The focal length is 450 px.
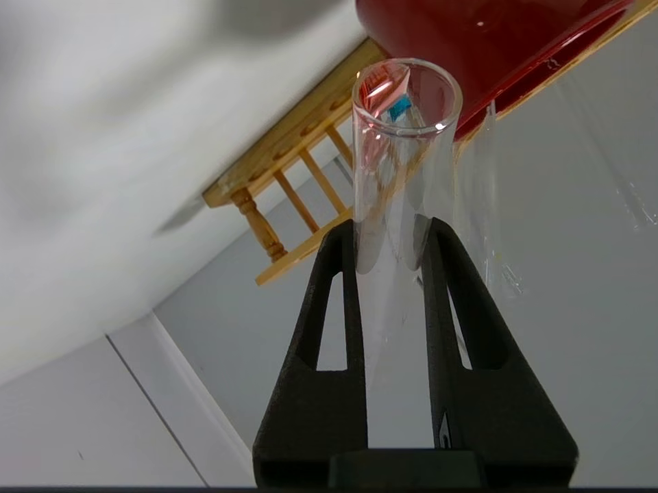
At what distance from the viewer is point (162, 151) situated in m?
0.25

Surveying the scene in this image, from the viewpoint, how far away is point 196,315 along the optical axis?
2.255 ft

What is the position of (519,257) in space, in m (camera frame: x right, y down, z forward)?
(0.209, 0.012, 0.478)

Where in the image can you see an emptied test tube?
[399,172]

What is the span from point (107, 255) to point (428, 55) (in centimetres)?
29.6

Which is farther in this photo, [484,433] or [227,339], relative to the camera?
[227,339]

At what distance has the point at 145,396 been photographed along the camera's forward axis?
25.88 inches

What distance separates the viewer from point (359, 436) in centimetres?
8.1

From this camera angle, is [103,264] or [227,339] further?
[227,339]

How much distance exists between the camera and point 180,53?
182mm

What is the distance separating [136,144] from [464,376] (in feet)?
0.65

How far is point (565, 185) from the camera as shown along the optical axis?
17.53 inches

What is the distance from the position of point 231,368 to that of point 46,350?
24.6 centimetres

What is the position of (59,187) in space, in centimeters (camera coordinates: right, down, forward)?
(-12.8, -2.8, 21.8)

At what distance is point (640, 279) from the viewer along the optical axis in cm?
43.6

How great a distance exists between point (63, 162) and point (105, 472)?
510 millimetres

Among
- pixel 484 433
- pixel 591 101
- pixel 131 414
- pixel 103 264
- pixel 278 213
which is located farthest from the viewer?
pixel 131 414

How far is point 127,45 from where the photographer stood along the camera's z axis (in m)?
0.16
